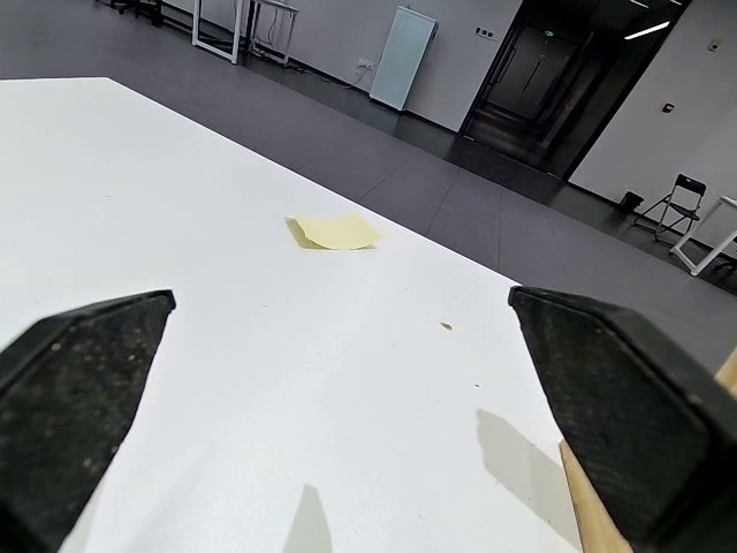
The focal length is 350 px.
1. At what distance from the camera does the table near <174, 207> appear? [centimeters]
Its depth is about 28.2 centimeters.
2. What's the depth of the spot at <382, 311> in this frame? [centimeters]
I'd estimate 26.6 centimeters.
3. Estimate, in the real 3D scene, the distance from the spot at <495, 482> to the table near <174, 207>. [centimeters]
It comes to 29.3 centimeters.
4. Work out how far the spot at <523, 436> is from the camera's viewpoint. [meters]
I'd estimate 0.215 meters.
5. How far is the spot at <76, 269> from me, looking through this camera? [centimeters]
Its depth is about 20.3 centimeters.
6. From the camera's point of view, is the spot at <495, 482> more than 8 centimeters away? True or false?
true
